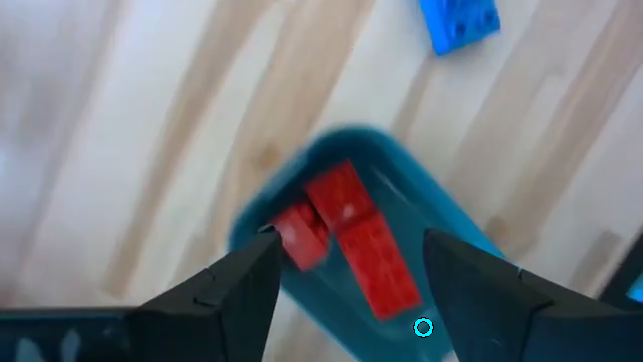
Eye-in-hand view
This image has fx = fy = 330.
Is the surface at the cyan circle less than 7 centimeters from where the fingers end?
No

